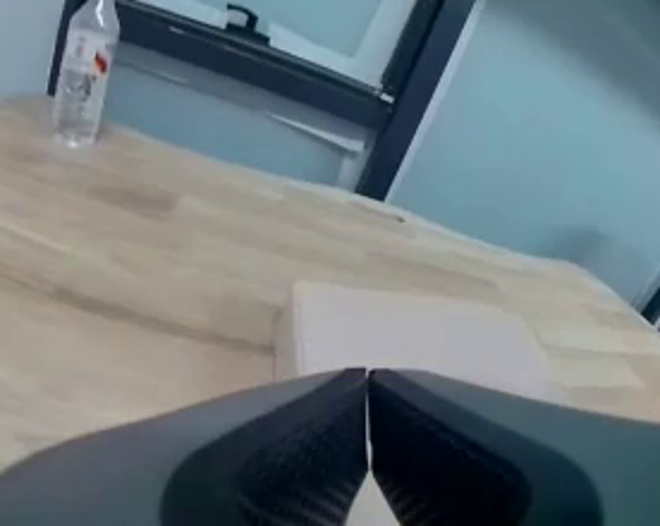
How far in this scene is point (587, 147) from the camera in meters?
1.041

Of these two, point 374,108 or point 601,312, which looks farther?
point 374,108

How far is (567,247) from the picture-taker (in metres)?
1.264

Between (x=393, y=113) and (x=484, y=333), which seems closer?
(x=484, y=333)

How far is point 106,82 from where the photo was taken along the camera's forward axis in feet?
1.382

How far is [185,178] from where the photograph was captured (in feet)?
1.620

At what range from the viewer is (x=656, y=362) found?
50.4 cm

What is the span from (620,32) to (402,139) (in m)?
0.894

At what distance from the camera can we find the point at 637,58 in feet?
2.861

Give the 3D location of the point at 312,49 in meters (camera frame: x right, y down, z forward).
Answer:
(-0.058, -0.568, 0.857)

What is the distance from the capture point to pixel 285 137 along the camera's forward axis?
3.210 ft

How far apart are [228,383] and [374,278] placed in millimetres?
246

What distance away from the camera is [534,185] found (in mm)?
1108

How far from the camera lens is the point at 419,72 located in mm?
803

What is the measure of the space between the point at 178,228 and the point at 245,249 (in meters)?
0.078

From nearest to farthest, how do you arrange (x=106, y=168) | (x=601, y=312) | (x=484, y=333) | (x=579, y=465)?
(x=579, y=465) < (x=484, y=333) < (x=106, y=168) < (x=601, y=312)

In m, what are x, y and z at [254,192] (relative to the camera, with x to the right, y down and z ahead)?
(-0.116, -0.106, 0.542)

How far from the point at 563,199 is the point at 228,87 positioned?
46.88 inches

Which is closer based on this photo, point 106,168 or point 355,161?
point 106,168

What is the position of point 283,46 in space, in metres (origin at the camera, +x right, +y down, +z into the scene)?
(-0.135, -0.568, 0.848)

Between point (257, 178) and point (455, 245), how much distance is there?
389mm

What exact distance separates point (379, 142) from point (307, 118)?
0.696 feet

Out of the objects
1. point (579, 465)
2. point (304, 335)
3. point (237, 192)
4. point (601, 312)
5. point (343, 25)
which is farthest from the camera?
point (343, 25)
